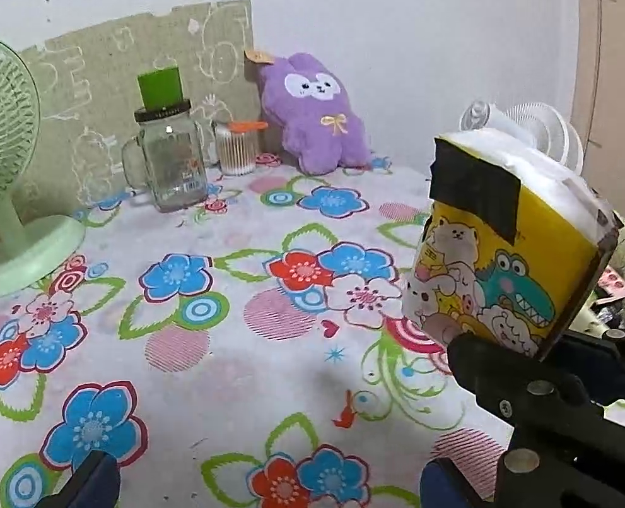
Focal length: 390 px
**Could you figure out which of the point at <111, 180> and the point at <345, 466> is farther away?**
My answer is the point at <111, 180>.

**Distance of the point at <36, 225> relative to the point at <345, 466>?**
519 mm or so.

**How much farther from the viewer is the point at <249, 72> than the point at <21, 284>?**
Roughly 224 mm farther from the camera.

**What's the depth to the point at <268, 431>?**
Depth: 222 mm.

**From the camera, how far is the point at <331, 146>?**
557 mm.

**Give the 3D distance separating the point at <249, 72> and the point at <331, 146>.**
I get 196 mm.

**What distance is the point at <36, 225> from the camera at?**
The camera is 458 mm from the point at <36, 225>.

